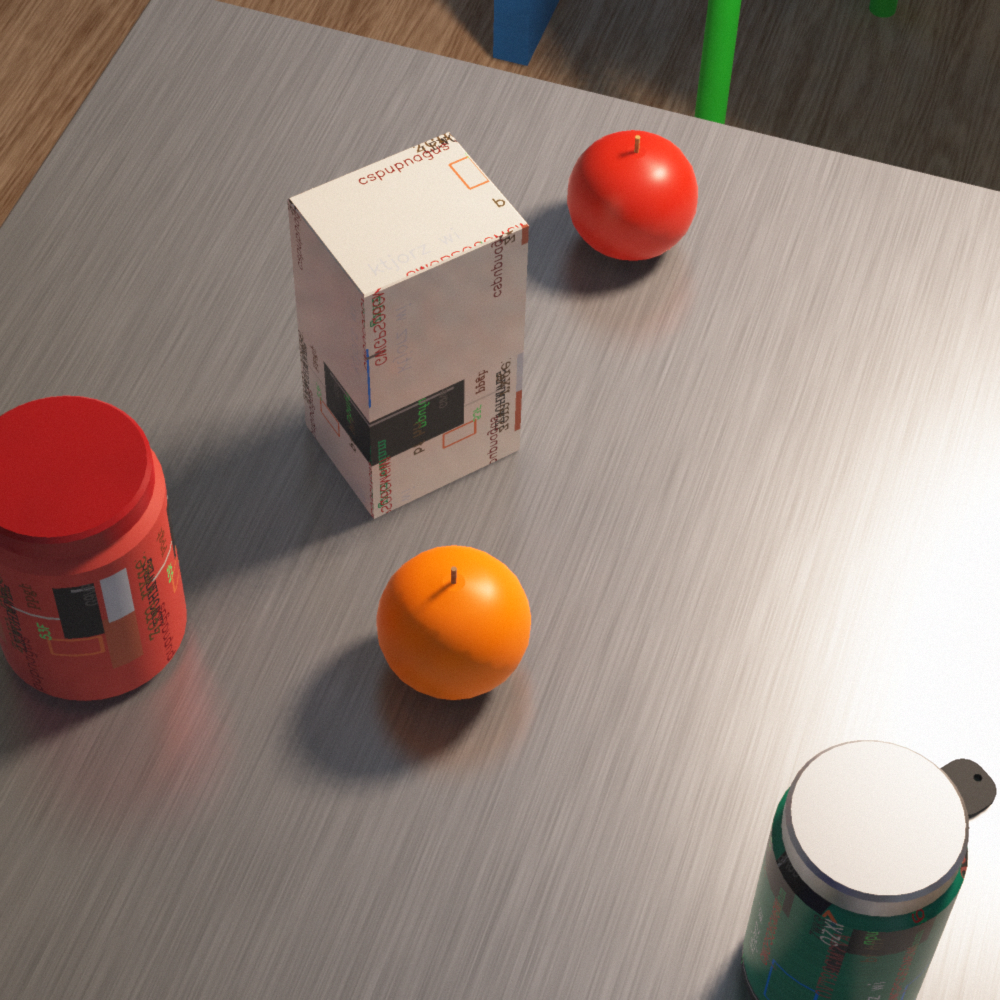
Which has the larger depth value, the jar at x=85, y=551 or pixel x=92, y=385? Pixel x=92, y=385.
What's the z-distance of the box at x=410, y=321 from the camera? 96.5 cm.
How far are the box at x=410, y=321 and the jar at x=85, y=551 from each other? 17.5 cm.
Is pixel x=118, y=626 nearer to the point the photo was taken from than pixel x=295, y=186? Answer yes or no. Yes.
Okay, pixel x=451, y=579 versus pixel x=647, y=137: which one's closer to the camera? Pixel x=451, y=579.
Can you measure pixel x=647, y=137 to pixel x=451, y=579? 30.0 cm.
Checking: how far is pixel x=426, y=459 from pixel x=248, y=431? 10.1 cm.
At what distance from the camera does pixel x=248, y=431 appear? 109.4 cm.
